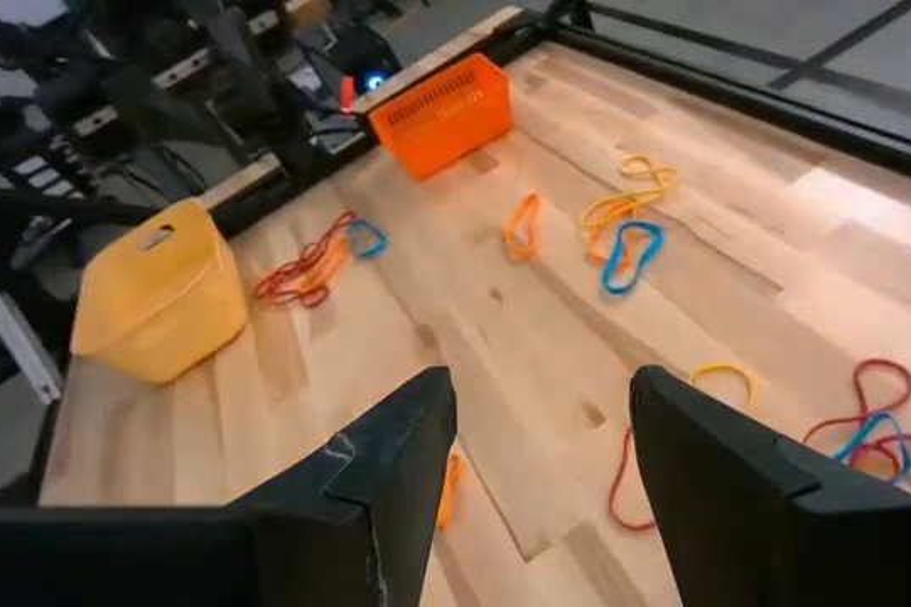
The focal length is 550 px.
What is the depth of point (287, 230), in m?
0.65
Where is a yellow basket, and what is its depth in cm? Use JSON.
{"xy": [176, 321], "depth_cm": 49.6}
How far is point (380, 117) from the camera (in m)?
0.64
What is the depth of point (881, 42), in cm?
173.3
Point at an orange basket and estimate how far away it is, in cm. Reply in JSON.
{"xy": [454, 115], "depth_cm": 57.5}
